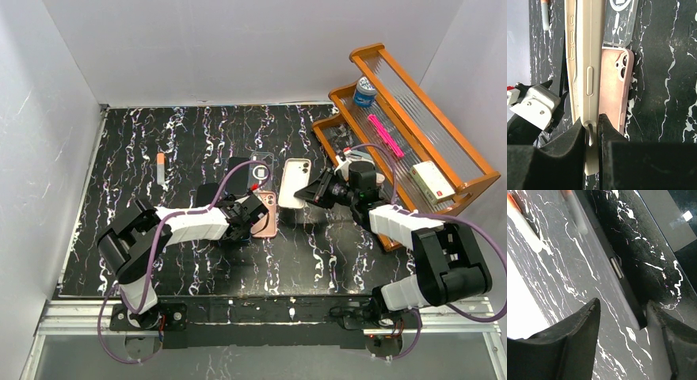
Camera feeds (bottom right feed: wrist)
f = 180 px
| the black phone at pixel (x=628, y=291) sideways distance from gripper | Right: 0.5 centimeters |
